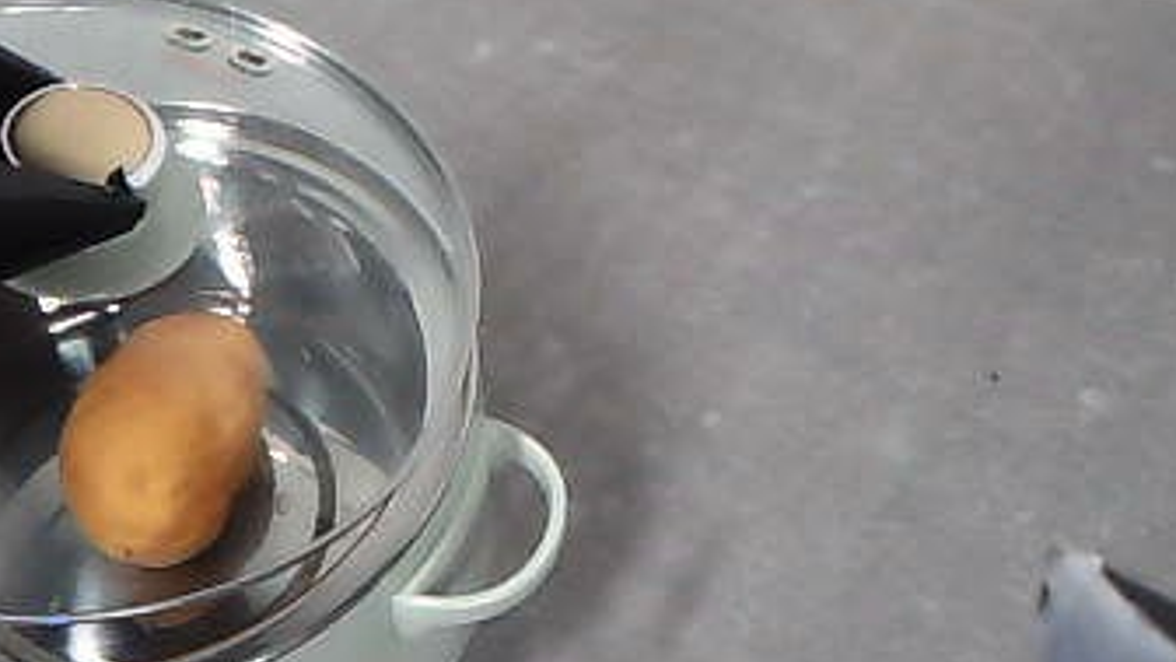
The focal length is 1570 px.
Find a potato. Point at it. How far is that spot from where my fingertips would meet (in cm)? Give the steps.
Where the fingertips would meet: at (495, 586), depth ≈ 13.4 cm
Potato: at (166, 443), depth ≈ 52.3 cm
Ahead = object depth - fingertip depth = 52.3 - 13.4 = 38.9 cm
Right of the fingertips ≈ -11.0 cm
Down from the fingertips ≈ 2.8 cm
Distance = sqrt(ahead^2 + right^2 + down^2) = sqrt(38.9^2 + (-11.0)^2 + 2.8^2) = 40.5 cm
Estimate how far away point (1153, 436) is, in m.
0.647
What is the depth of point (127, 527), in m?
0.523
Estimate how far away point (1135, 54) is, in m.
0.793
